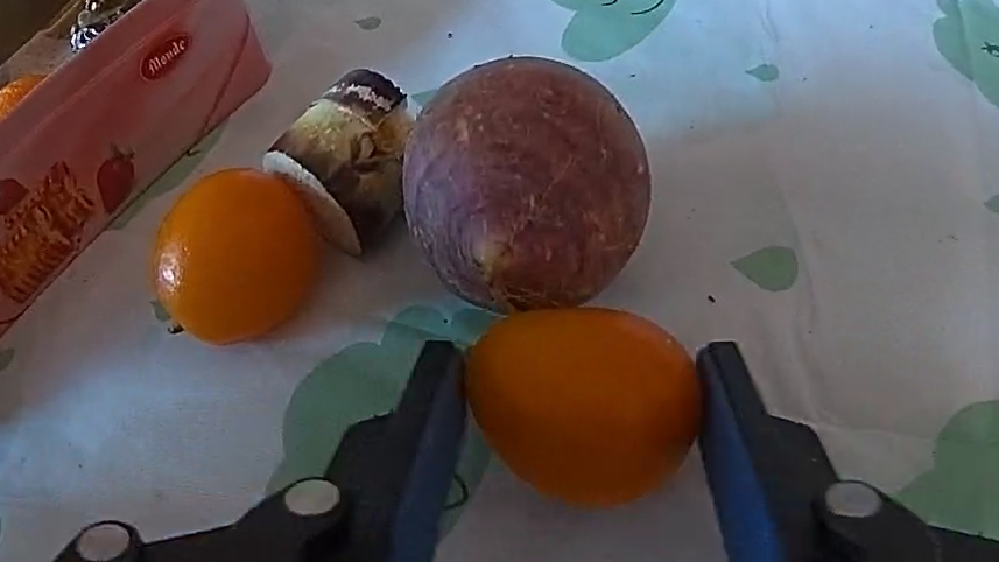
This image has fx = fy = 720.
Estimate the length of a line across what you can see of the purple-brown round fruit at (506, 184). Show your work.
Actual span ~ 4.5 cm
Opposite edges: (403, 191), (648, 175)
Span in the image = sqrt((648 - 403)**2 + (191 - 175)**2) = 246 px
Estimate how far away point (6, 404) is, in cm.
13.5
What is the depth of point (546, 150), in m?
0.12
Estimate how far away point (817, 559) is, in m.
0.07
